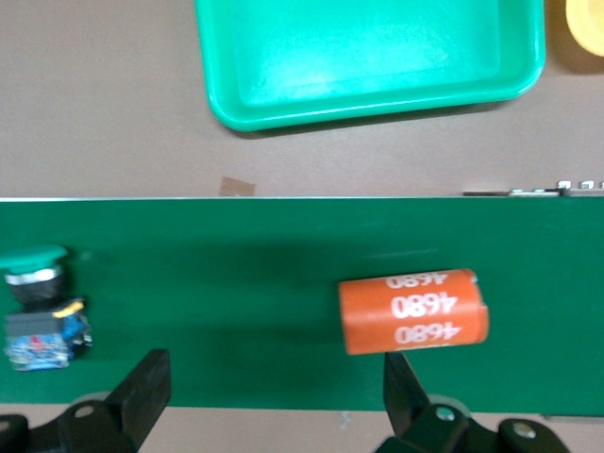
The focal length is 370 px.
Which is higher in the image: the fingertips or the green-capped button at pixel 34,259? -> The green-capped button at pixel 34,259
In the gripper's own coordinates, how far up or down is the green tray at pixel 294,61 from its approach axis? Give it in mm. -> Up by 178 millimeters
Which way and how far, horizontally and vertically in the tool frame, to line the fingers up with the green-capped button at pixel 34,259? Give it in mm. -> Left by 162 millimeters, then up by 32 millimeters
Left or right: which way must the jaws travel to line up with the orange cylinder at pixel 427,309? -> Right
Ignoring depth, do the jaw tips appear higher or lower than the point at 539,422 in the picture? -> Higher
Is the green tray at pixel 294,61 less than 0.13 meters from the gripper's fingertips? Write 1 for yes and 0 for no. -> 0
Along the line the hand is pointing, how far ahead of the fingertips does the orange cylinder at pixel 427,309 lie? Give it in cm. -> 4.9 centimeters
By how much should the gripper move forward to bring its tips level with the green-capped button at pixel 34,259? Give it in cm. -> 7.4 centimeters
